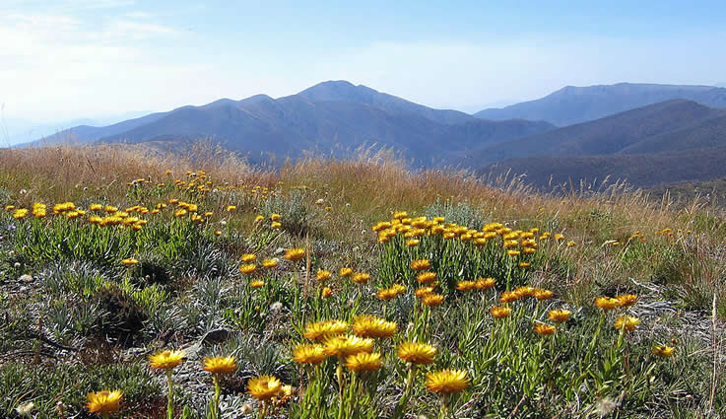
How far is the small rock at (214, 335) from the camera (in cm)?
112.8
